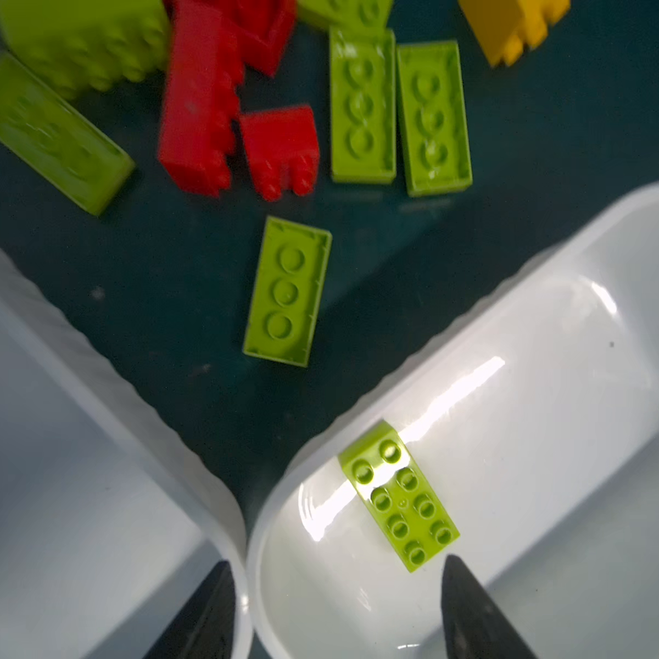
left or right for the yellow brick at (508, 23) Right.
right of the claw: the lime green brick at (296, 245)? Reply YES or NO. NO.
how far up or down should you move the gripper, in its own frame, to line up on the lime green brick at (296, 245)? Up by 50 mm.
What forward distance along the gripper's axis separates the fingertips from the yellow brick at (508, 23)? 166 mm.
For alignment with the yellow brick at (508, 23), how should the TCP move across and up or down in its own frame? Right by 87 mm, then up by 142 mm.
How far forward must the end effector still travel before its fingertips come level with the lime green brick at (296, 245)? 123 mm.
